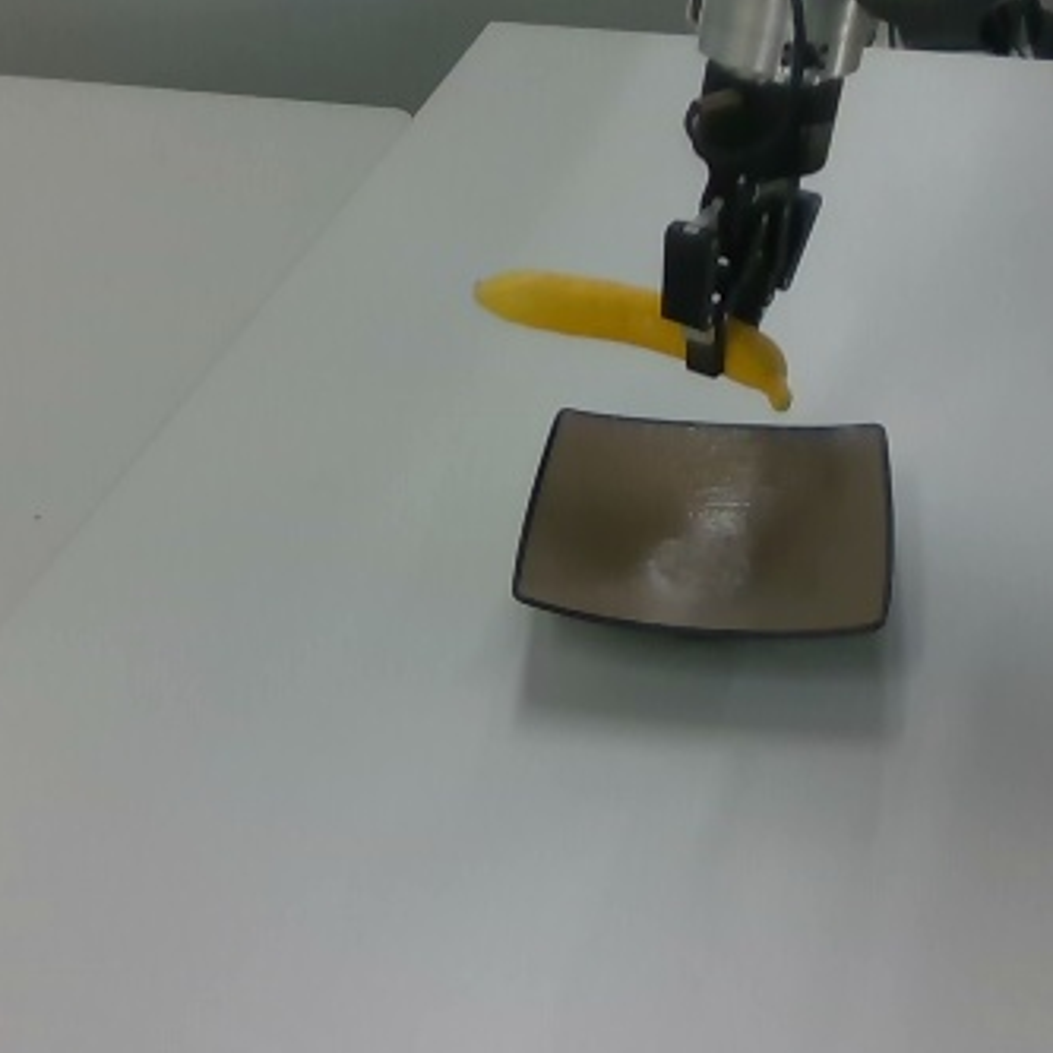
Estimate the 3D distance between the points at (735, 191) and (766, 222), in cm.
3.2
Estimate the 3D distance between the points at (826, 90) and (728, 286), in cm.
11.8
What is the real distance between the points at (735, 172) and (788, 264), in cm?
10.4
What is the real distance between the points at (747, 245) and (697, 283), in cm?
3.9
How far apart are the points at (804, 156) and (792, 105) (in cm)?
3.1
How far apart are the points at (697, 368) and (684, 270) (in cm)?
7.1
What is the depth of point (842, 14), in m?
1.002
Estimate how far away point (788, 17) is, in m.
0.998
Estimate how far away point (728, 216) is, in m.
1.055
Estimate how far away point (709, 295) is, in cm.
106.5
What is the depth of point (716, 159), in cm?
105.2
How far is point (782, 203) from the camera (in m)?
1.087
